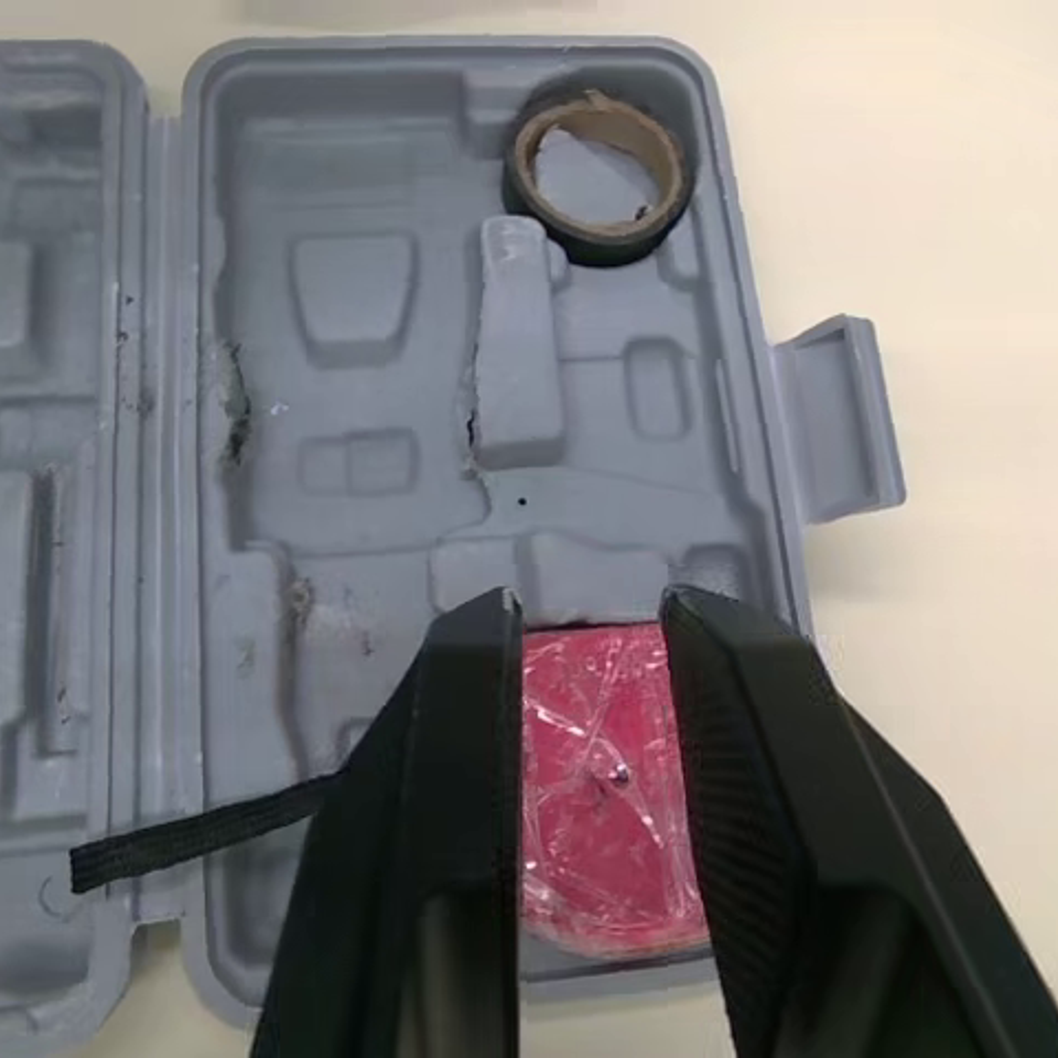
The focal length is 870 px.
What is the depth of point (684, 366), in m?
0.193
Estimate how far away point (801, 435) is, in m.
0.180
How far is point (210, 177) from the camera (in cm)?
18.8
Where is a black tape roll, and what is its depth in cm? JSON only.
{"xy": [598, 120], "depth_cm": 20.3}
